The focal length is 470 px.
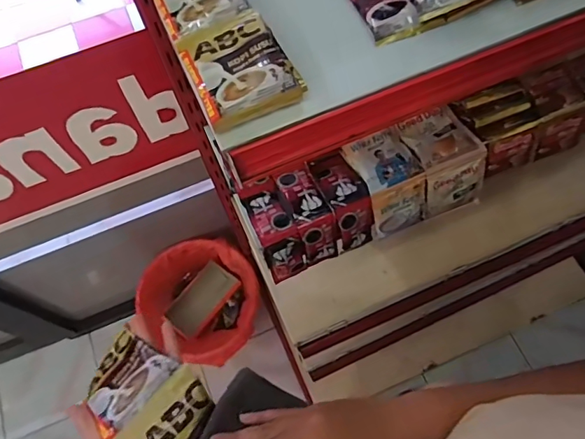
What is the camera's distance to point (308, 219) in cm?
62.1

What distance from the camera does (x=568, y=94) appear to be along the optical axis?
0.68 m

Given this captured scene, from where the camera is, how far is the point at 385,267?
0.87m

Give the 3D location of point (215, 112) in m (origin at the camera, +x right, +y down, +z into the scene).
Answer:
(-0.067, -0.093, 0.410)

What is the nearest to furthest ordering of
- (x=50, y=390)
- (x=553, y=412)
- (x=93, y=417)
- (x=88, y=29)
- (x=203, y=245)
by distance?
(x=553, y=412) < (x=93, y=417) < (x=203, y=245) < (x=50, y=390) < (x=88, y=29)

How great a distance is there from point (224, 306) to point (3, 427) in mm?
766

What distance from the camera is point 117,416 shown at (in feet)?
1.27

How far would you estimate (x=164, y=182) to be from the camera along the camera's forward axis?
3.801 ft

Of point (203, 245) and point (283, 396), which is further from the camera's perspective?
point (203, 245)

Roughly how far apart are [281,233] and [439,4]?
0.32 metres

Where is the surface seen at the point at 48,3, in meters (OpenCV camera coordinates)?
(-1.176, -1.041, 2.273)

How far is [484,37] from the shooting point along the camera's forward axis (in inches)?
19.16

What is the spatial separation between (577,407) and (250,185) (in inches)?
18.76

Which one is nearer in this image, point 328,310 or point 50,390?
point 328,310

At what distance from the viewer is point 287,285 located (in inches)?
32.88

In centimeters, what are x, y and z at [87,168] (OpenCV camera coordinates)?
(-38.8, -9.7, 89.0)

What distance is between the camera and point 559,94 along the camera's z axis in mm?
679

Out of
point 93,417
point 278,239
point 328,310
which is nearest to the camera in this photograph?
point 93,417

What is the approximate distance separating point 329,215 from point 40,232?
0.85m

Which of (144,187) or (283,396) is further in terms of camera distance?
(144,187)

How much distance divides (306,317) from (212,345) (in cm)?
53.5

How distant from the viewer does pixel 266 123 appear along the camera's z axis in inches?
17.41

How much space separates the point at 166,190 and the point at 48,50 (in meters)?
1.32
